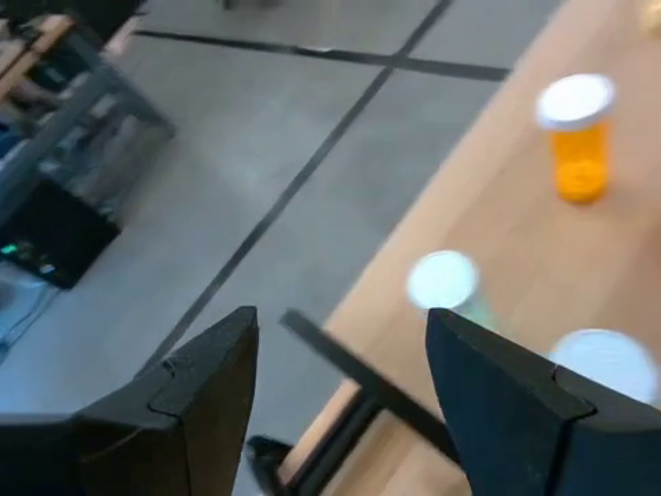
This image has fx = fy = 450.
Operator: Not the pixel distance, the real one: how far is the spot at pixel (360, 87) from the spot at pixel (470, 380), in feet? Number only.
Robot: 6.8
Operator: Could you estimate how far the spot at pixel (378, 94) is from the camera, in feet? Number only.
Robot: 6.4
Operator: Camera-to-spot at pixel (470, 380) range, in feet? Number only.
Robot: 0.3
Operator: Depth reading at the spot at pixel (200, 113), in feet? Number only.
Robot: 8.7
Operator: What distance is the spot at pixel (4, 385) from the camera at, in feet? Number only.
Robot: 7.3
